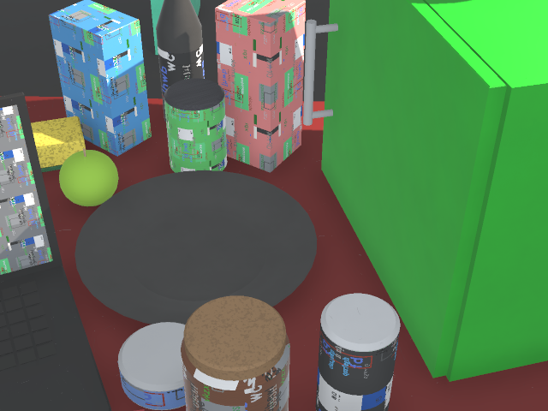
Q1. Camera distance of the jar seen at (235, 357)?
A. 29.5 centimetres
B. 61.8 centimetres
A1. B

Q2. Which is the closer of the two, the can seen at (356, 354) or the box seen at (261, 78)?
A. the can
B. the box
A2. A

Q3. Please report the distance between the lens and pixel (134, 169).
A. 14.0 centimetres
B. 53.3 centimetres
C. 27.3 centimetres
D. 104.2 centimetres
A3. D

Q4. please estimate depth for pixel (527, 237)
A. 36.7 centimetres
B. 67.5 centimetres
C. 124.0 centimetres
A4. B

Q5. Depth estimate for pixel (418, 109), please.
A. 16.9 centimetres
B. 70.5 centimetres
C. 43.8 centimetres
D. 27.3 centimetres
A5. B

